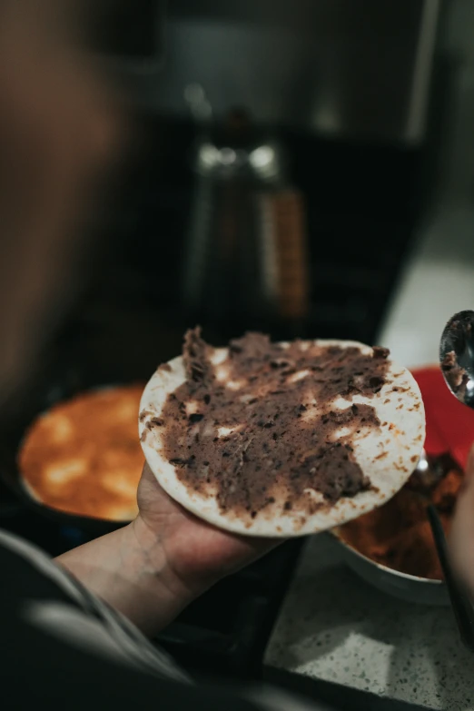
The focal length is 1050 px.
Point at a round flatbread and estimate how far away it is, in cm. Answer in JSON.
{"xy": [281, 433], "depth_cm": 60.9}
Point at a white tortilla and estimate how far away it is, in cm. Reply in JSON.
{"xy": [368, 452], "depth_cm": 58.6}
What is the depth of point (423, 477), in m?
0.668
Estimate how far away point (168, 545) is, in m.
0.611
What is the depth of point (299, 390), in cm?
63.5
